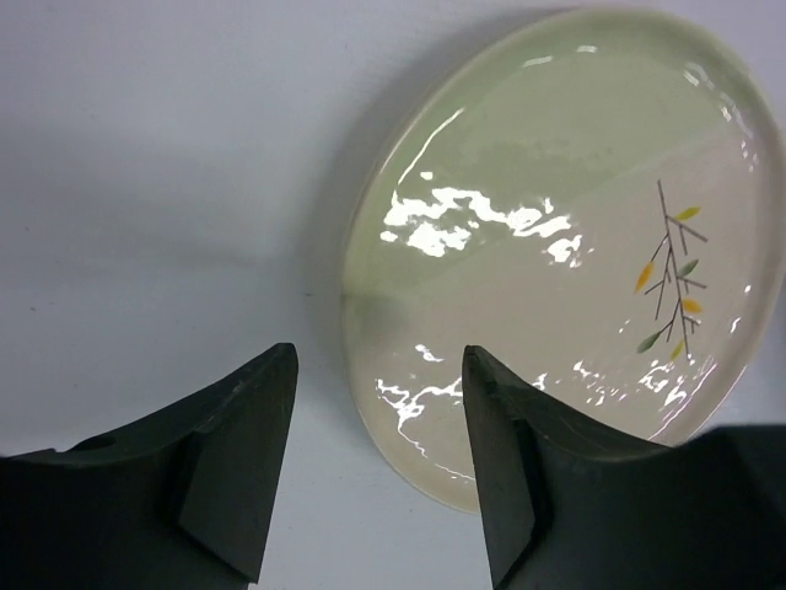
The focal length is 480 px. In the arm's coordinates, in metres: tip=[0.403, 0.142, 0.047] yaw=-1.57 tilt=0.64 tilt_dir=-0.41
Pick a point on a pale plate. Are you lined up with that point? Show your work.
Pale plate: pixel (604, 144)
Spot straight below the gripper: (359, 326)
Gap right in the picture: about 0.097 m
Gap up in the picture: about 0.062 m
Picture right, in the arm's axes = (cos(yaw), sin(yaw)) = (cos(-1.57), sin(-1.57)) = (0.001, -1.000)
Picture up, in the arm's axes = (-sin(yaw), cos(yaw)) = (1.000, 0.001)
Move = gap right * picture right + gap up * picture up = 0.097 * (0.001, -1.000) + 0.062 * (1.000, 0.001) = (0.062, -0.097) m
Goal = tip + move = (0.403, 0.142) + (0.062, -0.097) = (0.465, 0.045) m
Distance to move = sqrt(0.062^2 + (-0.097)^2) = 0.115 m
Lined up (within 0.02 m)? 0.115 >= 0.02, so no
